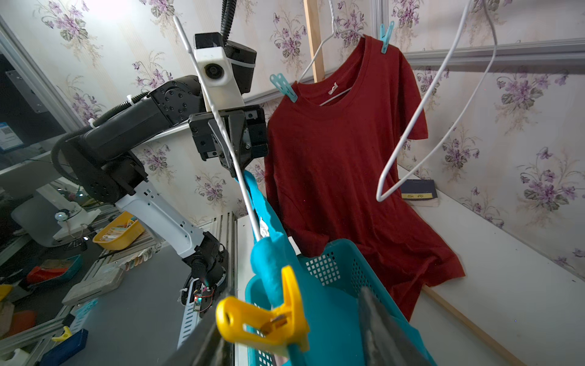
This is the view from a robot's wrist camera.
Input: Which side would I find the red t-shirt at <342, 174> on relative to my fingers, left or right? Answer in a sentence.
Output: Relative to the gripper, the red t-shirt at <342, 174> is on the right.
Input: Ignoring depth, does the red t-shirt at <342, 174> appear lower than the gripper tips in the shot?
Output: No.
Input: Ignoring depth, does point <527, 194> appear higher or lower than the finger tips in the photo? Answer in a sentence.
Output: Point <527, 194> is higher in the photo.
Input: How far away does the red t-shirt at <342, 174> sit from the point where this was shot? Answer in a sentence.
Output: In this image, the depth of the red t-shirt at <342, 174> is roughly 46.7 centimeters.
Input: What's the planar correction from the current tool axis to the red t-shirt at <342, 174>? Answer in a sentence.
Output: The alignment correction needed for the red t-shirt at <342, 174> in the gripper's frame is 10.4 centimeters right and 10.7 centimeters down.
